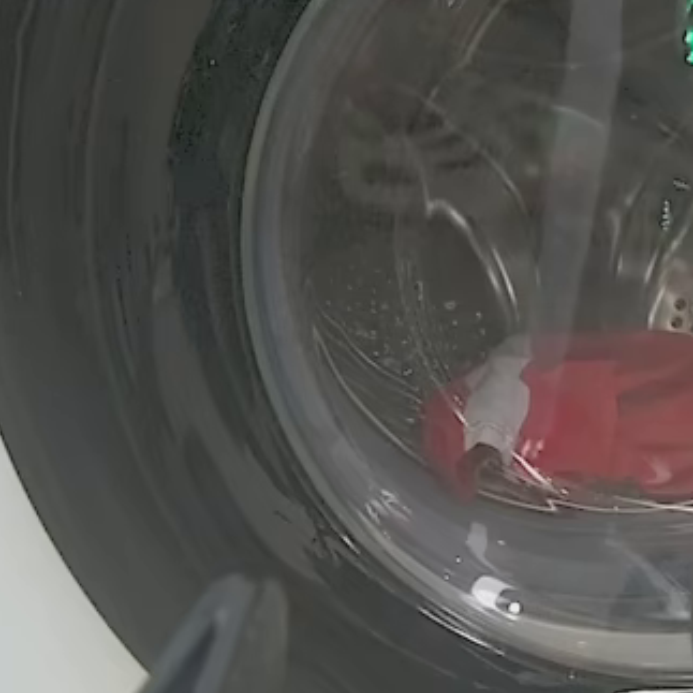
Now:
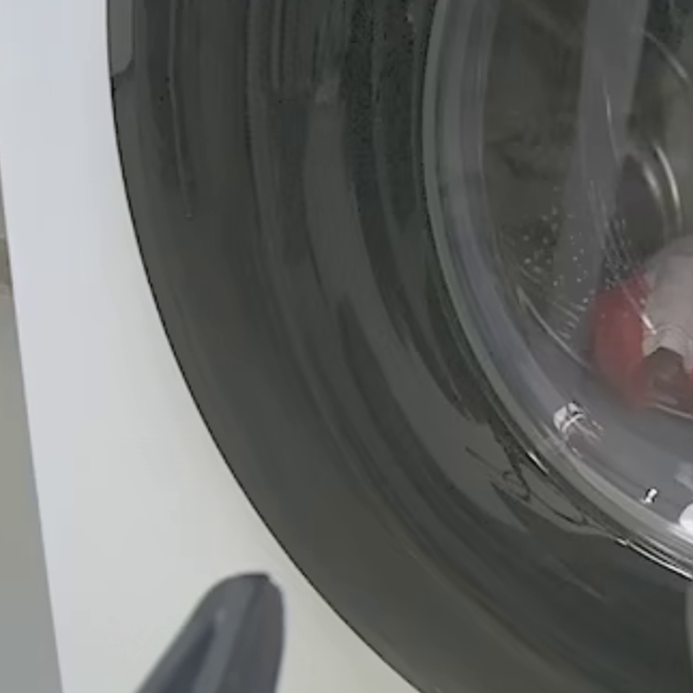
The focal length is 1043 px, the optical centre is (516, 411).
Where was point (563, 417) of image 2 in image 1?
[375, 501]
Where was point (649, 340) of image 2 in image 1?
[467, 434]
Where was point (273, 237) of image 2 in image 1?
[105, 331]
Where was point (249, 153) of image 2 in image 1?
[81, 255]
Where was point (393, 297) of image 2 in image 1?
[223, 385]
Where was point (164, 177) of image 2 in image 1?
out of view
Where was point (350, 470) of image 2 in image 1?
[183, 549]
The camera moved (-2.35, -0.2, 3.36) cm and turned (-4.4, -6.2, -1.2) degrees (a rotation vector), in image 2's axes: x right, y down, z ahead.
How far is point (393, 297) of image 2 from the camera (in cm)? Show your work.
Match in image 1: (223, 385)
Lens distortion: small
With the camera's turn undone = (223, 385) rotated by (4.4, 6.2, 1.2) degrees = (342, 301)
Shift in x = 342 - 393 = -51 px
Pixels from centre = 342 - 516 = -174 px
Depth = (focal length · move right - pixels from centre · move ahead) / shift = (1043 · (-2.35) - (-174) · 3.36) / (-51) = (-2451.05 - (-584.64)) / (-51) = -1866.41 / (-51) = 36.6 cm
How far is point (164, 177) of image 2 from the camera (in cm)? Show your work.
Match in image 1: out of view, so can't triangulate
Estimated depth ≈ 32.0 cm
